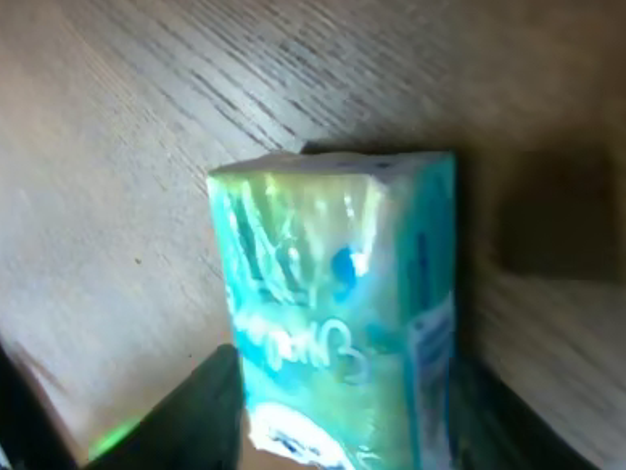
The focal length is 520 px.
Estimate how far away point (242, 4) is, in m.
0.136
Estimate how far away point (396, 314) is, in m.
0.092
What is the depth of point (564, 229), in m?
0.097
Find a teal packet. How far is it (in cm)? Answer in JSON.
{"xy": [333, 221], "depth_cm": 9.2}
